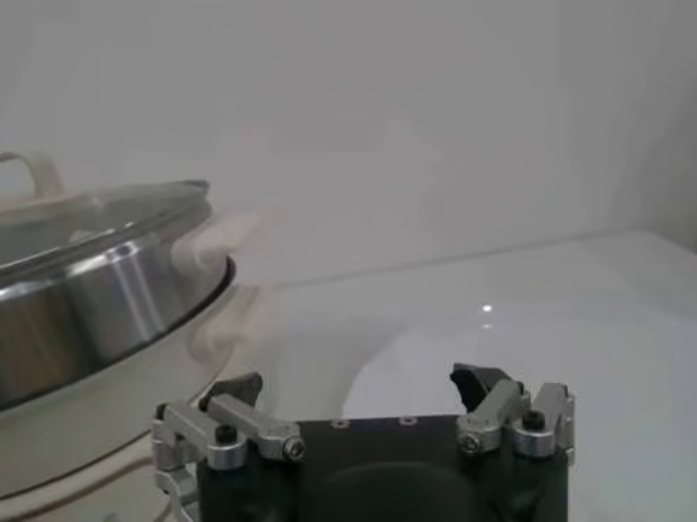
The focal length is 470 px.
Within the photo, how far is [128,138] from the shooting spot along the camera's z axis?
68.0cm

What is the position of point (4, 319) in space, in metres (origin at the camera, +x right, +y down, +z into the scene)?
(-0.182, 0.031, 0.239)

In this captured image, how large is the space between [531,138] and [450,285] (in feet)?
0.72

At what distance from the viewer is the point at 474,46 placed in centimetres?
58.7

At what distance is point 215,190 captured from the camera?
2.271 ft

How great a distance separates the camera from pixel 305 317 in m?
0.63

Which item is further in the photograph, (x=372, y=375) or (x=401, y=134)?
(x=401, y=134)

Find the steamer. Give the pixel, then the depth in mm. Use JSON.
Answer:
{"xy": [31, 319], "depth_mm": 245}

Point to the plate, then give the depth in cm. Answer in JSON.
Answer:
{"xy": [558, 355], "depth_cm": 43.5}

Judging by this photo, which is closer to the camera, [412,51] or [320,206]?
[412,51]

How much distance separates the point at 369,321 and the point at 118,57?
50.2cm

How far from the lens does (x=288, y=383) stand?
0.48 meters

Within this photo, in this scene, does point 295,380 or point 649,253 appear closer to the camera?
point 295,380

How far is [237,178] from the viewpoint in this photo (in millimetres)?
685

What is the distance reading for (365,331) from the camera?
0.56 m

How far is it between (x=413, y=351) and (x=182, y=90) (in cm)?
47.4

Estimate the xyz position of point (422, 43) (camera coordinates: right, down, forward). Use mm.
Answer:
(92, -272, 591)

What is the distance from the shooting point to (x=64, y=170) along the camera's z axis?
27.66 inches

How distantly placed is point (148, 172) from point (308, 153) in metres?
0.25
